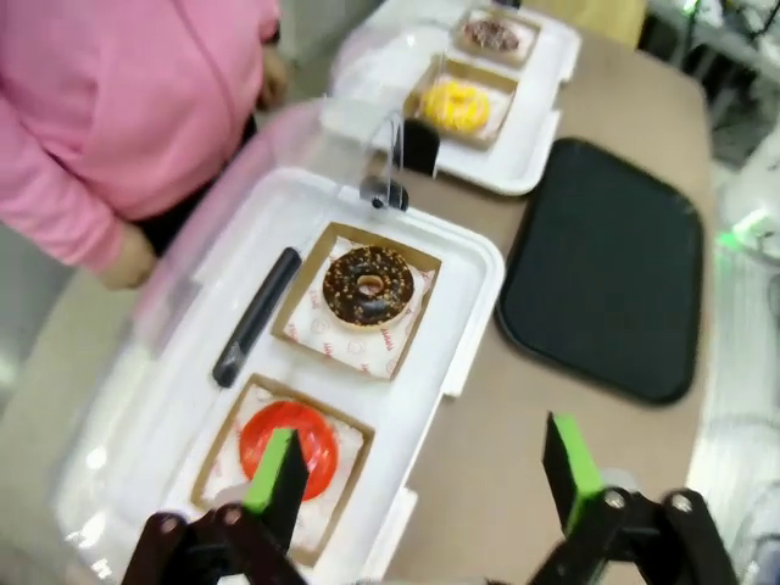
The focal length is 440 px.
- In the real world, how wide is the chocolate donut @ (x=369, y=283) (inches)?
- 3.6 inches
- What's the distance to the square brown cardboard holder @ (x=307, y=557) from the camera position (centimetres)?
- 34.8 centimetres
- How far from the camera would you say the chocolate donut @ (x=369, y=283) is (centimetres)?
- 45.4 centimetres
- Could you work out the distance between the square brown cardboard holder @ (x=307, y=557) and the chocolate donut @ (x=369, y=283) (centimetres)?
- 27.7 centimetres
